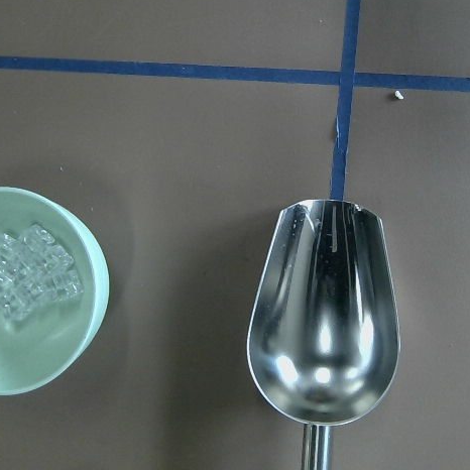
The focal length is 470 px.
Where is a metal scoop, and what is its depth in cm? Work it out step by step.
Position in the image: (322, 338)
Opposite edges: (248, 334), (397, 334)
Apparent size = 397 - 248 = 149 px
Actual size ≈ 9.9 cm
Distance from the camera = focal length · actual size / apparent size = 470 · 9.9 / 149 = 31.2 cm
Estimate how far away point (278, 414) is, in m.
0.34
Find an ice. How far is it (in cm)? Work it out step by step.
Position in the image: (33, 275)
Opposite edges: (11, 236), (41, 306)
Apparent size = √((41 - 11)² + (306 - 236)²) = 76 px
Actual size ≈ 5.7 cm
Distance from the camera = focal length · actual size / apparent size = 470 · 5.7 / 76 = 35.2 cm
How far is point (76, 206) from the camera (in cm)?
36.1
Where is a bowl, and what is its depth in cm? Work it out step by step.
Position in the image: (17, 358)
Opposite edges: (40, 196), (40, 385)
Apparent size = 385 - 196 = 189 px
Actual size ≈ 12.8 cm
Distance from the camera = focal length · actual size / apparent size = 470 · 12.8 / 189 = 31.8 cm
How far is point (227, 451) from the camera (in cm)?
34.6
